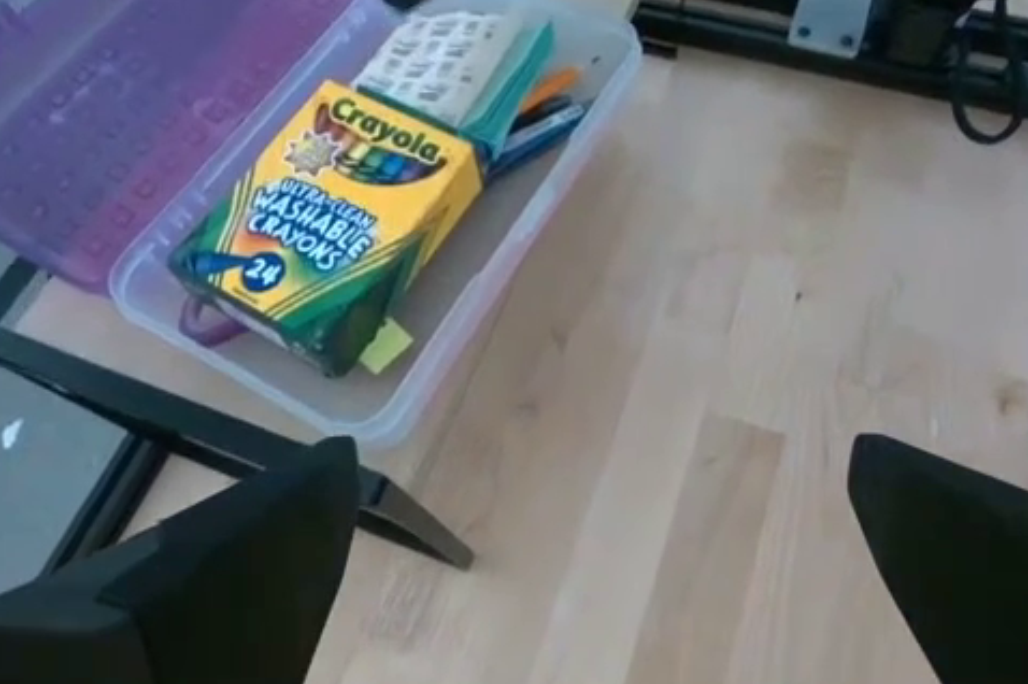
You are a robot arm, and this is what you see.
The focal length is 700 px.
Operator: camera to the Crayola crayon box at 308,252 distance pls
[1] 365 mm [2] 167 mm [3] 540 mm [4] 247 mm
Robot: 4
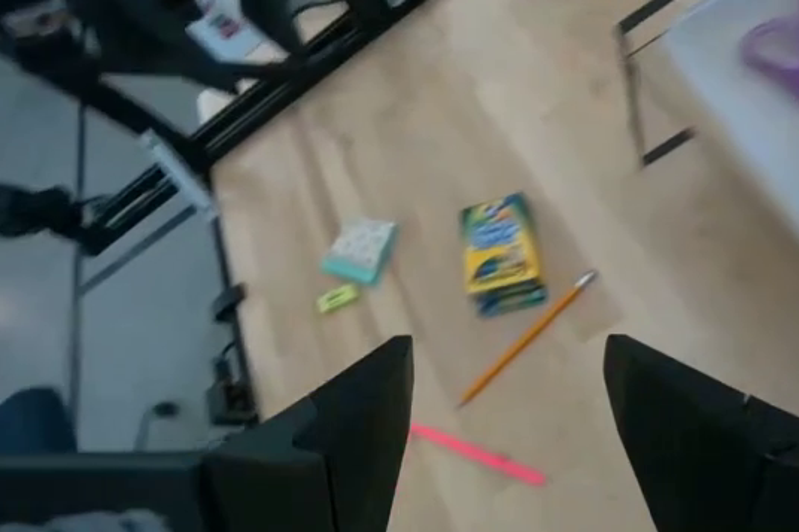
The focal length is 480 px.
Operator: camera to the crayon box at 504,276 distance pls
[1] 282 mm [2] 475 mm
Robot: 2
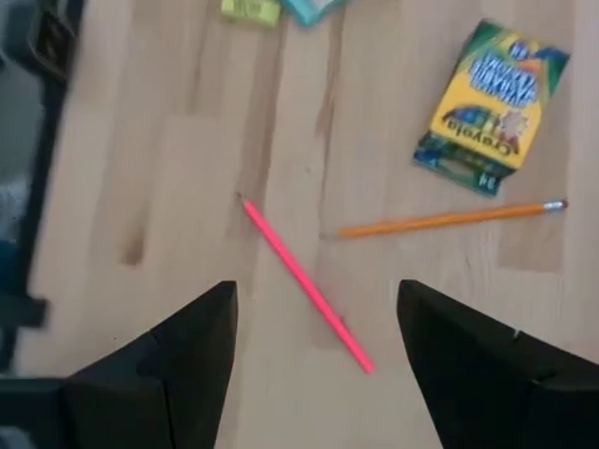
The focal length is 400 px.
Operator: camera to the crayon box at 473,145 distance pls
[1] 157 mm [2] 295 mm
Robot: 2
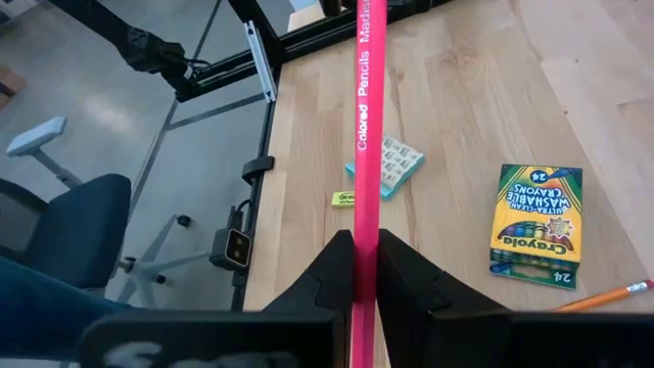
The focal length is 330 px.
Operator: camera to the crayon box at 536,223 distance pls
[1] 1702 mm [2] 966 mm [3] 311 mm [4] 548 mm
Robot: 3
